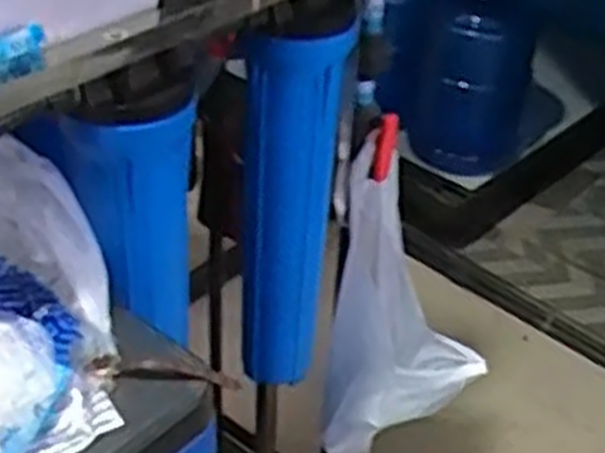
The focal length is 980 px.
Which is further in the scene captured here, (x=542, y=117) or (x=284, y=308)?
(x=542, y=117)

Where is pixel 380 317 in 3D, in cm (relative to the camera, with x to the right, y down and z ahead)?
(10.6, 12.4, 132.7)

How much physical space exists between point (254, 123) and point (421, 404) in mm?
422

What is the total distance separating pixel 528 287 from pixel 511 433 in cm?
49.2

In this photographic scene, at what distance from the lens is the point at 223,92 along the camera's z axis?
128.6cm

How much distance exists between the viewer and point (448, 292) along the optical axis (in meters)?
2.15

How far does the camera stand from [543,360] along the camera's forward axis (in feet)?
6.66

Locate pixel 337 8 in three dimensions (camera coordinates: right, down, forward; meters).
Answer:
(0.038, -0.234, 1.060)

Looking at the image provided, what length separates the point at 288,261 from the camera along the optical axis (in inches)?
47.10

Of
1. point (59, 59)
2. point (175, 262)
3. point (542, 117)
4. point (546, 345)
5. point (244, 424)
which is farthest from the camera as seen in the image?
point (542, 117)

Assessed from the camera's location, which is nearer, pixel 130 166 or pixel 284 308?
pixel 130 166

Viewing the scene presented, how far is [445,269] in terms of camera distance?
2.19m

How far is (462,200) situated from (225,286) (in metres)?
1.00

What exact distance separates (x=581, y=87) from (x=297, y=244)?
1.59m

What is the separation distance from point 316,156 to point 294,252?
0.432 ft

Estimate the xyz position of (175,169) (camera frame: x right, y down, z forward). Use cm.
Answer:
(-12.1, -5.5, 93.0)

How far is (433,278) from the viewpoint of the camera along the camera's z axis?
2160mm

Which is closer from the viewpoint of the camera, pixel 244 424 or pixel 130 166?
pixel 130 166

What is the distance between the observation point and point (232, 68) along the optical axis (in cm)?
126.2

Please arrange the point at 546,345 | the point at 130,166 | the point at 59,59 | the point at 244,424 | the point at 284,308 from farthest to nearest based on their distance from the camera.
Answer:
1. the point at 546,345
2. the point at 244,424
3. the point at 284,308
4. the point at 130,166
5. the point at 59,59

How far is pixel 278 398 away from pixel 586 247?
3.578 ft

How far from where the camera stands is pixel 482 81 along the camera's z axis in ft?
7.34

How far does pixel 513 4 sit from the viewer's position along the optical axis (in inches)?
82.54
